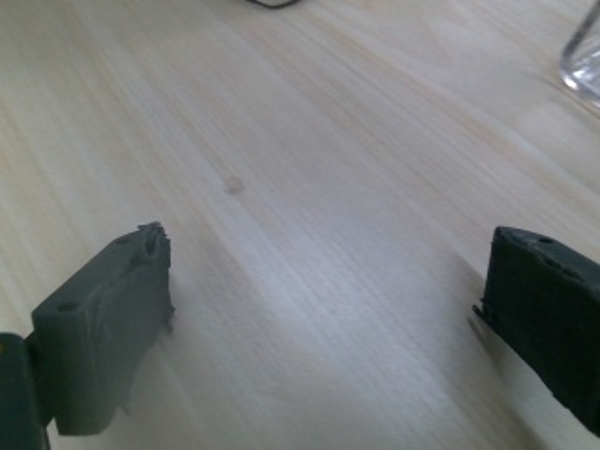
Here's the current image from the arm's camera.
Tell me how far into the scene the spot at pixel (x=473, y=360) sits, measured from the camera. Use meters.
~0.097 meters
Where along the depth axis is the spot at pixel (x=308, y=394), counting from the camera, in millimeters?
~94 millimeters
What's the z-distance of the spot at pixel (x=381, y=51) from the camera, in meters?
~0.147 meters
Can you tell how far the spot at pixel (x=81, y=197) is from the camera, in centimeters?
~11.9 centimeters
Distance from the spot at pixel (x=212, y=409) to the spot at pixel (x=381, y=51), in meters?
~0.128 meters
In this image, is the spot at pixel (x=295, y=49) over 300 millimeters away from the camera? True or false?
false
